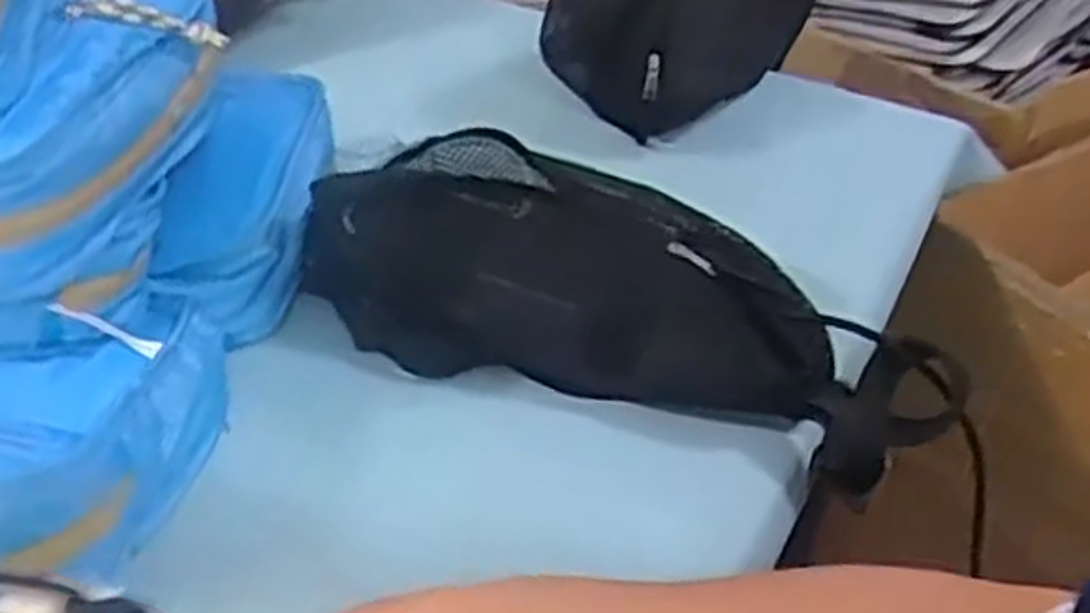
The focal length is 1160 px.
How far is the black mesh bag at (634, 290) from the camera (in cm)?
59.7
